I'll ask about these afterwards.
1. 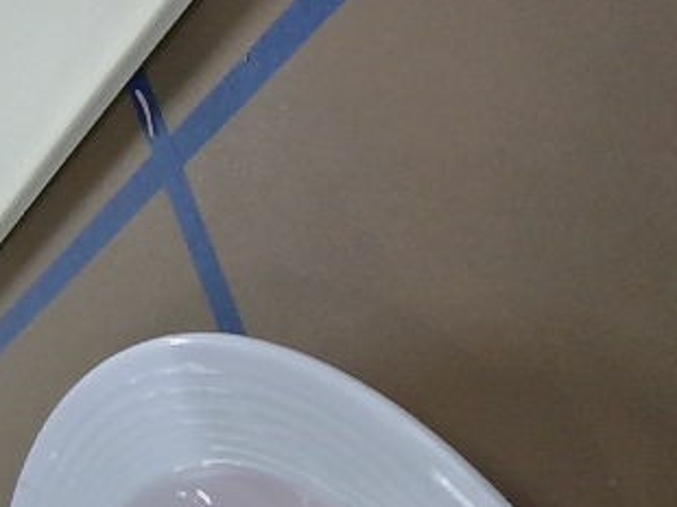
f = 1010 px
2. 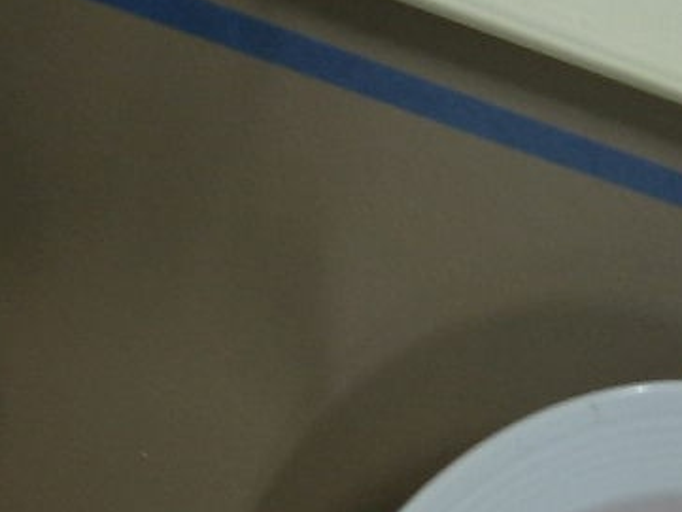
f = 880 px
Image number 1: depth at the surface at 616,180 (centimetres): 17.7
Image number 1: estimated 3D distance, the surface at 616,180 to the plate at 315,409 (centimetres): 6.7
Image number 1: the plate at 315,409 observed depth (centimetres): 18.6
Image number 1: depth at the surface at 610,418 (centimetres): 18.5
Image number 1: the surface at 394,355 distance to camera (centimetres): 22.1
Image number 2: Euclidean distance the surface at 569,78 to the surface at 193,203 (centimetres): 11.8
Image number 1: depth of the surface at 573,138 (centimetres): 18.3
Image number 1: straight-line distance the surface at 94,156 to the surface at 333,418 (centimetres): 14.9
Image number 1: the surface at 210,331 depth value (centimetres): 26.9
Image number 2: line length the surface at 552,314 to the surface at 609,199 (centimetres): 3.9
